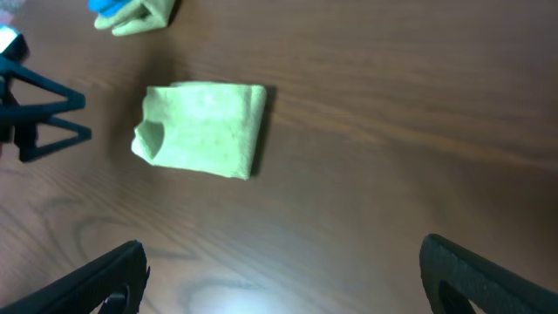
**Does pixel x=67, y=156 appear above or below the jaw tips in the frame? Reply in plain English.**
In the frame, pixel x=67, y=156 is above the jaw tips.

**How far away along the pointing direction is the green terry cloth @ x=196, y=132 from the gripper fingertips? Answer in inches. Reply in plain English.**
10.0 inches in the pointing direction.

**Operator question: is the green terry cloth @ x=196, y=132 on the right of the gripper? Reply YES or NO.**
NO

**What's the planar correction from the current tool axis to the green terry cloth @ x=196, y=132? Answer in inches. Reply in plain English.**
Move the gripper 3.9 inches left and 1.8 inches down.

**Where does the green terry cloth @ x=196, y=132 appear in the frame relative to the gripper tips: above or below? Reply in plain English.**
In the frame, the green terry cloth @ x=196, y=132 is above the gripper tips.

